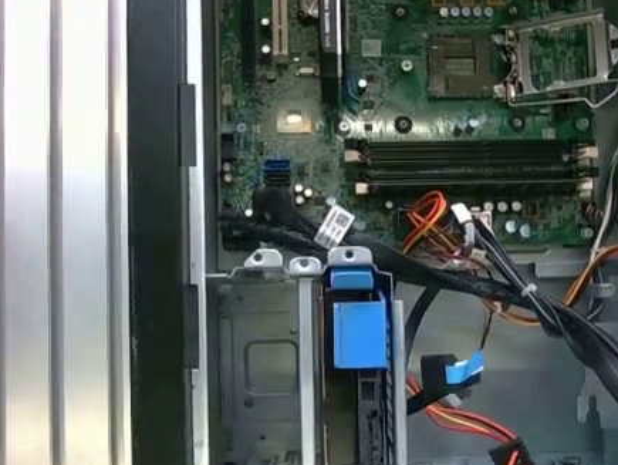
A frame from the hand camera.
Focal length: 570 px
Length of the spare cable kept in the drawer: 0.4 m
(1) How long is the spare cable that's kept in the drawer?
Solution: The spare cable in the drawer is 0.4 m long.
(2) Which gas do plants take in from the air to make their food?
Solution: Carbon dioxide
(3) depth from camera for the point at column 129, row 168
Solution: 21.3 centimetres, roughly.
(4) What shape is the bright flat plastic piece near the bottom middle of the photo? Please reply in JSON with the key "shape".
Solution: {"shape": "rectangle"}
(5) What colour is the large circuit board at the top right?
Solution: Green
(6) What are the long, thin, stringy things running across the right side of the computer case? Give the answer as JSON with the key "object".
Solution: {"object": "cables"}
(7) Checking: how far is the spot near column 353, row 319 from my camera right now?
Solution: 22.1 centimetres, roughly.
